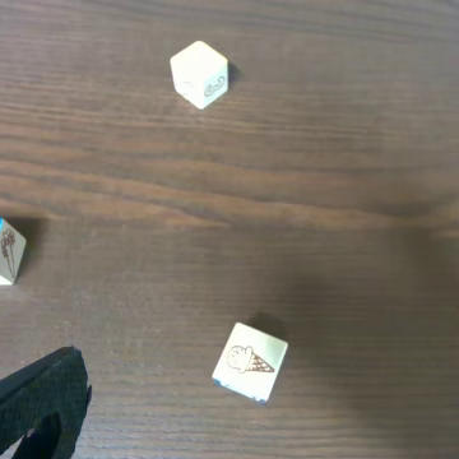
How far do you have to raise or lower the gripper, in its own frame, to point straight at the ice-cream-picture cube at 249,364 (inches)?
3.1 inches down

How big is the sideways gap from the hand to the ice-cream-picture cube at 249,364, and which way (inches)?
0.7 inches left

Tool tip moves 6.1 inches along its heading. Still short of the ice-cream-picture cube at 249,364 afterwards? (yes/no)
no

